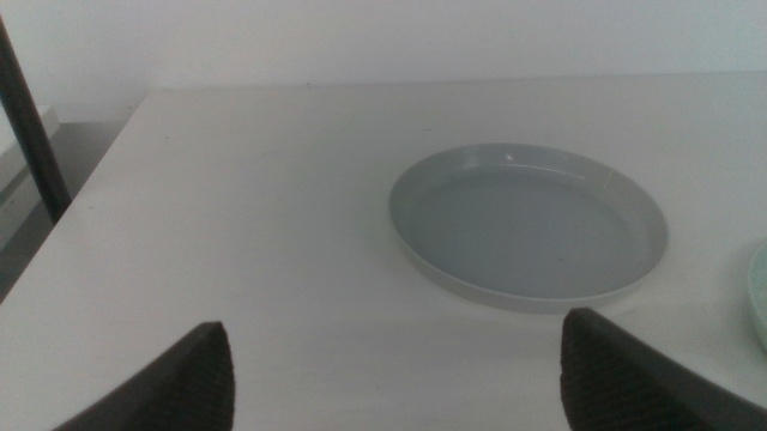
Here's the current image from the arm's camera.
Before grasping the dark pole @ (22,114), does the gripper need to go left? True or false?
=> True
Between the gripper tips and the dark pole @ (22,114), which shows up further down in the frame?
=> The gripper tips
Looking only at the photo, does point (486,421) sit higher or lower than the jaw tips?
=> Lower
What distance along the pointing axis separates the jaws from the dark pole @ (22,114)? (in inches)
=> 10.8 inches
